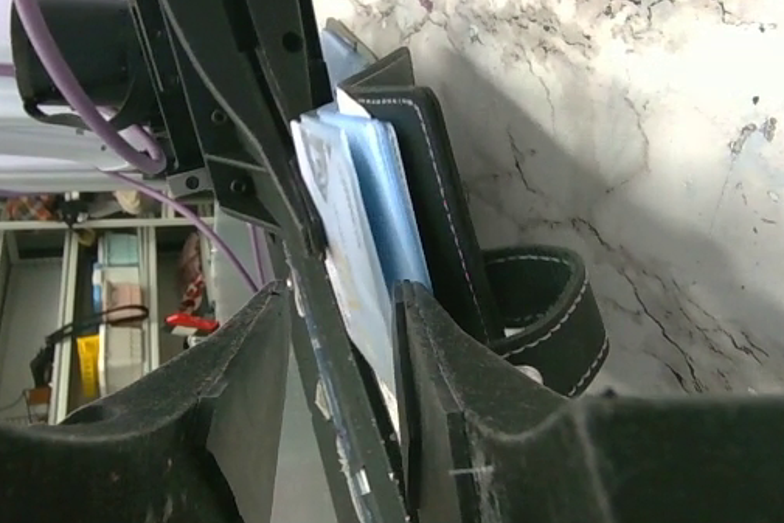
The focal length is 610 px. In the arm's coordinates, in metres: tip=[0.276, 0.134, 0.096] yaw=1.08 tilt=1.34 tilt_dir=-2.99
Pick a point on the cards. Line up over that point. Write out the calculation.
Cards: pixel (364, 204)
Where the gripper would land: (521, 285)
Error right in the image ≈ -0.004 m
Error up in the image ≈ 0.023 m
Image right, in the arm's axes = (cos(yaw), sin(yaw)) = (cos(1.08), sin(1.08)) = (0.471, 0.882)
Image up, in the arm's axes = (-sin(yaw), cos(yaw)) = (-0.882, 0.471)
Move = error right * image right + error up * image up = -0.004 * (0.471, 0.882) + 0.023 * (-0.882, 0.471) = (-0.022, 0.007) m
Target = tip + move = (0.276, 0.134) + (-0.022, 0.007) = (0.254, 0.141) m
Distance to move = sqrt((-0.022)^2 + 0.007^2) = 0.023 m
Lined up already (within 0.02 m)? 0.023 >= 0.02, so no
